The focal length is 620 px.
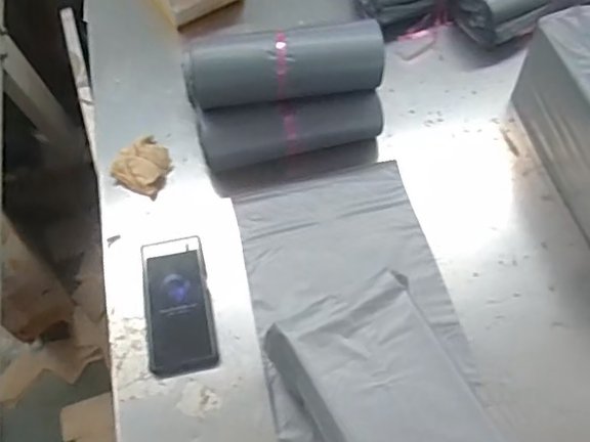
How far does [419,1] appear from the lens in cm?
94.9

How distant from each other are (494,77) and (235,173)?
413mm

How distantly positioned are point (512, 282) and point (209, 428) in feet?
1.260

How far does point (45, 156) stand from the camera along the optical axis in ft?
5.581

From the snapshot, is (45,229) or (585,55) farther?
(45,229)

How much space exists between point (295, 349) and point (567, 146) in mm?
434

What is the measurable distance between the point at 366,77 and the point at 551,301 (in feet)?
1.146

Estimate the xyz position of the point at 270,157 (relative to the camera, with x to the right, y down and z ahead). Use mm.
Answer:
(-32, -85, 824)

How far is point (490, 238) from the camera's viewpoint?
76.3 cm

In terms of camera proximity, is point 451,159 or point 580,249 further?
point 451,159

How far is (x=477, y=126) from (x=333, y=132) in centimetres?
20.9

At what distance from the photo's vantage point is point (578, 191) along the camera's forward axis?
76.0 centimetres

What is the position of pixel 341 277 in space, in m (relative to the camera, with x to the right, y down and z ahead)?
(0.056, 0.068, 0.744)

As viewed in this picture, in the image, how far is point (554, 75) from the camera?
76.3 cm

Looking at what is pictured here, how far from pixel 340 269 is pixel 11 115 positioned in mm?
1294

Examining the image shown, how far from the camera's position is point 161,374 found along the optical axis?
2.263 feet

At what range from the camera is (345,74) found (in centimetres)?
77.7

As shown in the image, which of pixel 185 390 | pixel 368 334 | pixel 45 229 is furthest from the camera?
pixel 45 229

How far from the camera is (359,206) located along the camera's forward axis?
792mm

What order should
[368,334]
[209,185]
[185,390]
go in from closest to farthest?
1. [368,334]
2. [185,390]
3. [209,185]

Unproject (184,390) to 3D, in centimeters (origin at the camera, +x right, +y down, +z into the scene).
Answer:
(-12.1, 18.7, 68.0)

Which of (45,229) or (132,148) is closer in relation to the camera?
(132,148)

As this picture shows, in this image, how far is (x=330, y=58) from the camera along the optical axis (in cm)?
76.5
